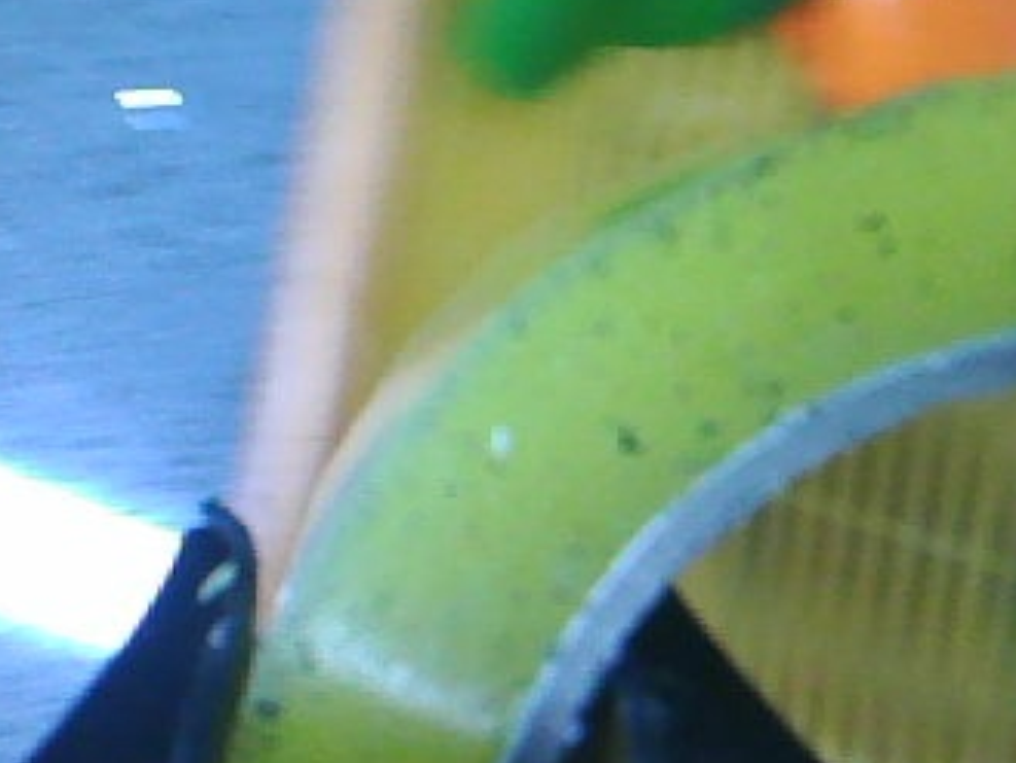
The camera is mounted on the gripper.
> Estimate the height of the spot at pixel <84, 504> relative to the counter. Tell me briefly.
Its height is 0.0 inches.
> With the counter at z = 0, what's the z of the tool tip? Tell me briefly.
I'd estimate 5.3 inches.
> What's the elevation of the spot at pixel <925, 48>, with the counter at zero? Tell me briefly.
It's 1.6 inches up.
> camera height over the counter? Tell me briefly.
The camera is at 10.0 inches.
